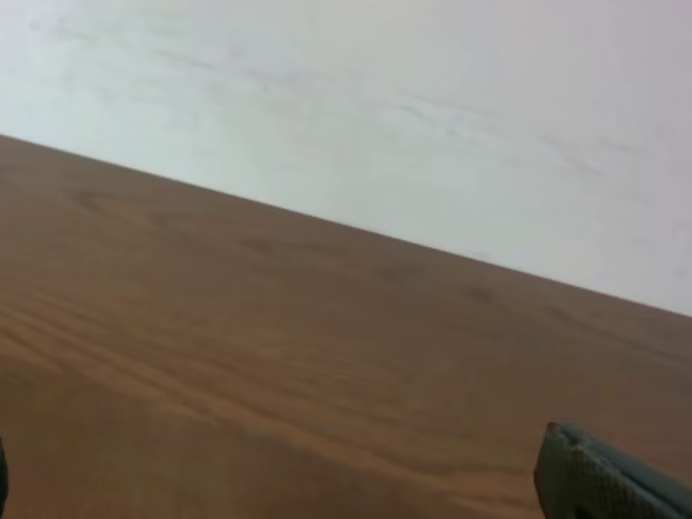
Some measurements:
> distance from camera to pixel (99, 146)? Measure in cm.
61.5 centimetres
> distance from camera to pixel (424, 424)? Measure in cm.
36.7 centimetres
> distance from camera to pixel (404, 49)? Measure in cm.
53.5 centimetres
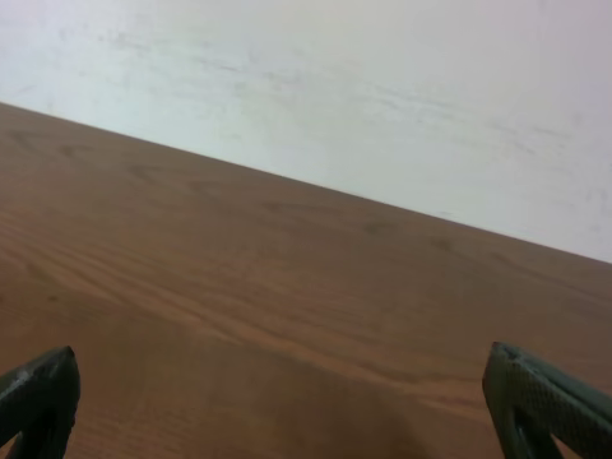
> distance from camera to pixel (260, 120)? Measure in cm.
58.9 centimetres
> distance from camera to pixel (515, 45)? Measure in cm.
49.1 centimetres
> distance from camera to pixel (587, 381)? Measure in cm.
37.5 centimetres
